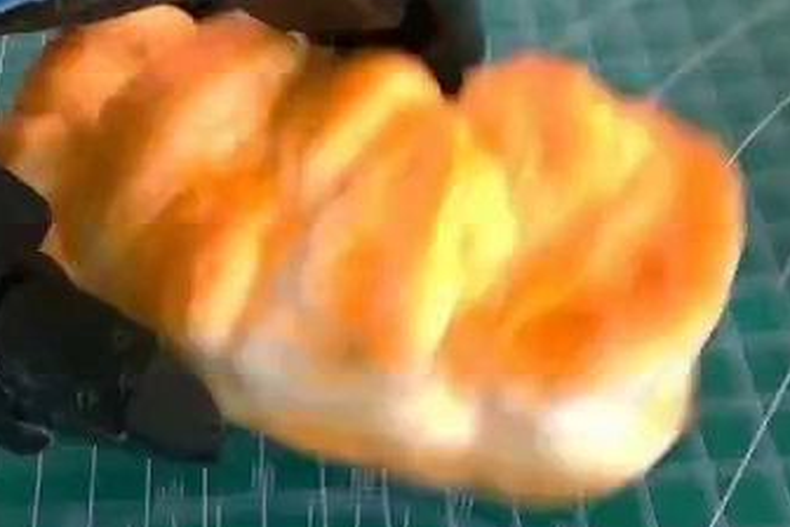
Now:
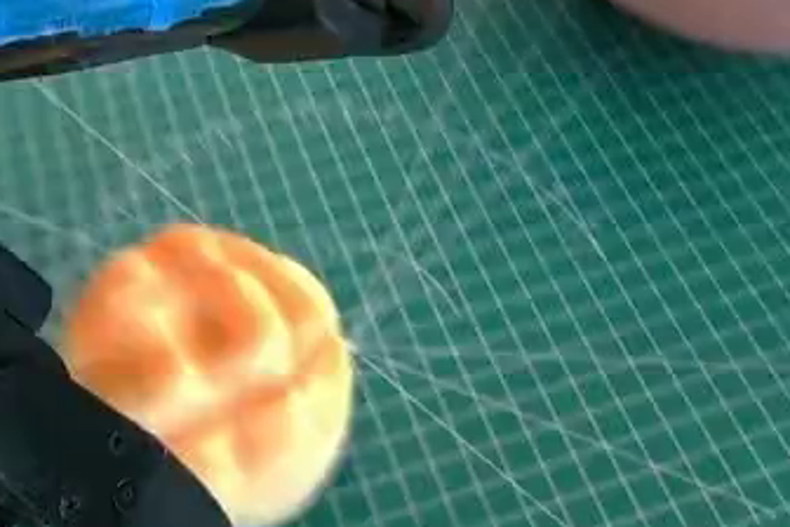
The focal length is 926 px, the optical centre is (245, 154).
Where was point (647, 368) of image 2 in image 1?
out of view
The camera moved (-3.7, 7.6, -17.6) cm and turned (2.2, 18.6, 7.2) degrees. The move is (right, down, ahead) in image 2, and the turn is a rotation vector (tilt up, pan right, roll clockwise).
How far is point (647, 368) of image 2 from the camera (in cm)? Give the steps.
Match in image 1: out of view, so can't triangulate
Estimated depth ≈ 26.1 cm
